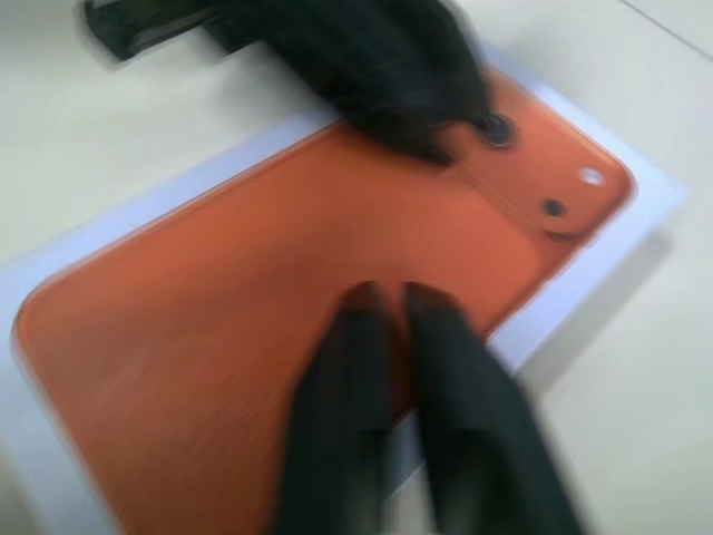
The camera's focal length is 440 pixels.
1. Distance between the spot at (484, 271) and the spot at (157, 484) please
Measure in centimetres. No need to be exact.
9 centimetres
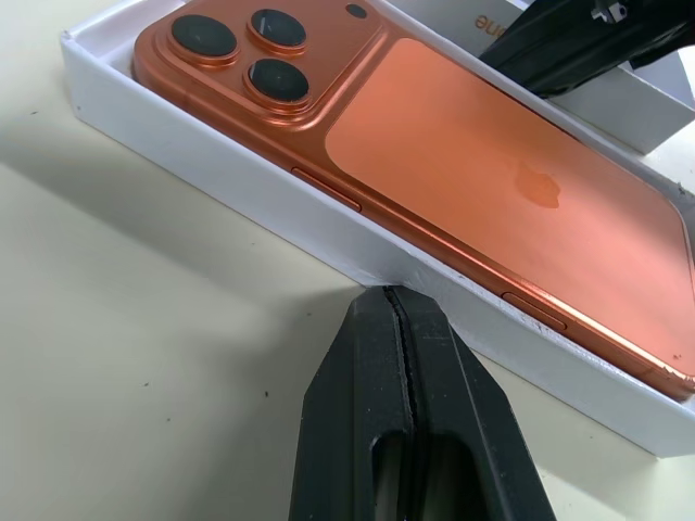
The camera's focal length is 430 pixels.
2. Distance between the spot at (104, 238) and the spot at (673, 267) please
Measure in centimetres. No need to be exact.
14 centimetres
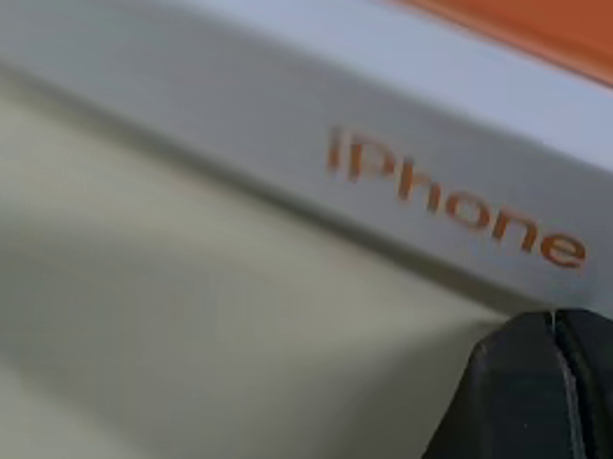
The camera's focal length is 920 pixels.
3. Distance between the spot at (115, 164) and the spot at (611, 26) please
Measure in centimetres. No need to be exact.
6 centimetres
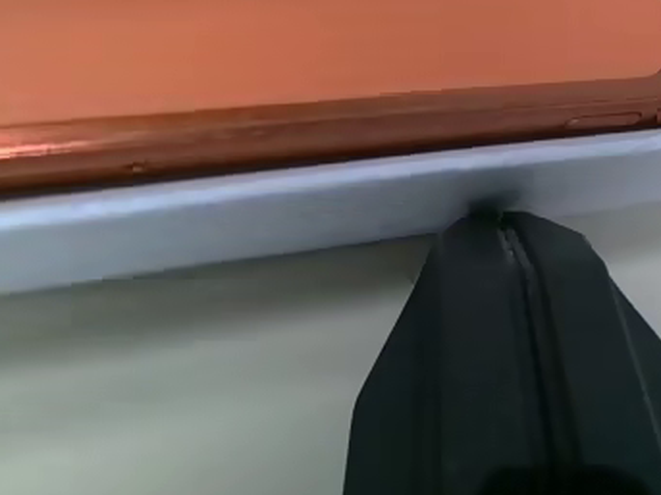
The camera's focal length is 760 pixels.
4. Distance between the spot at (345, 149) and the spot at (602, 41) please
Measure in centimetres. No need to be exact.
4 centimetres
